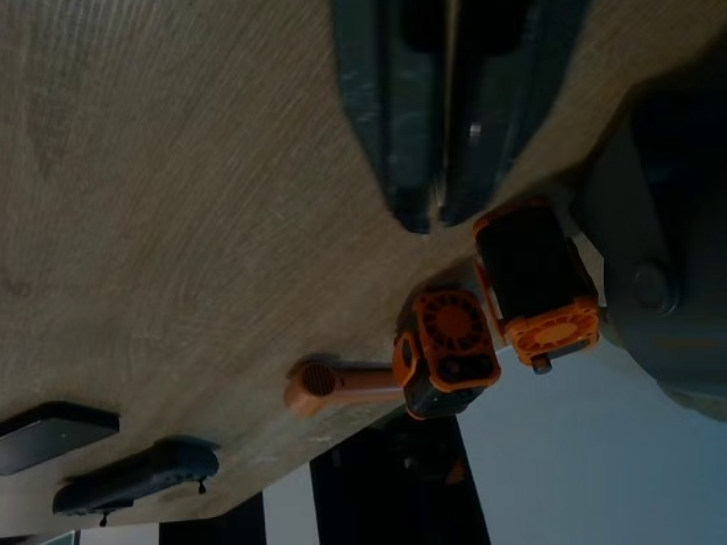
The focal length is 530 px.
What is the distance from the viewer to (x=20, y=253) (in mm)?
309

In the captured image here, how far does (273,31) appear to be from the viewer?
21.7 cm

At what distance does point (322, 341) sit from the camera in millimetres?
479

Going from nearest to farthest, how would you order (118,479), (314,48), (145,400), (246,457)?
(314,48) < (145,400) < (118,479) < (246,457)

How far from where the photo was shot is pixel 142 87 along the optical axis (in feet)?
0.753

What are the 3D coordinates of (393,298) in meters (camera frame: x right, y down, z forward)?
(0.026, 0.021, 0.431)

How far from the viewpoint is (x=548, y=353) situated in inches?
13.78

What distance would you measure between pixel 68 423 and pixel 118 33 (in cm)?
41.3

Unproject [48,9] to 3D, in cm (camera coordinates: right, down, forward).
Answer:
(-11.5, -9.6, 19.7)

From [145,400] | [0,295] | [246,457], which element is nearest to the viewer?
[0,295]

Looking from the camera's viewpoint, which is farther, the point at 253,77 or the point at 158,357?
the point at 158,357

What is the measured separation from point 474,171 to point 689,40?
0.804 feet

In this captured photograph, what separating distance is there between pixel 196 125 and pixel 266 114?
0.109 ft

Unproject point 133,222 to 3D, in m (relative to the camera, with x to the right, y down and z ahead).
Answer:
(-0.130, -0.028, 0.302)

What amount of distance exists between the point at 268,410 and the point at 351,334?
0.204 m

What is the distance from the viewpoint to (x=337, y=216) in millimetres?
327

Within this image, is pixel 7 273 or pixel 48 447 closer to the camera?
pixel 7 273

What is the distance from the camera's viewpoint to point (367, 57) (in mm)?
65

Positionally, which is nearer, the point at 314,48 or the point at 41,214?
the point at 314,48

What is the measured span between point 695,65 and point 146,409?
0.551 m

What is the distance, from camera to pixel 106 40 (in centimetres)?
20.9

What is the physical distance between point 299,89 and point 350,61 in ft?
0.618

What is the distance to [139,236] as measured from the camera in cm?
31.3
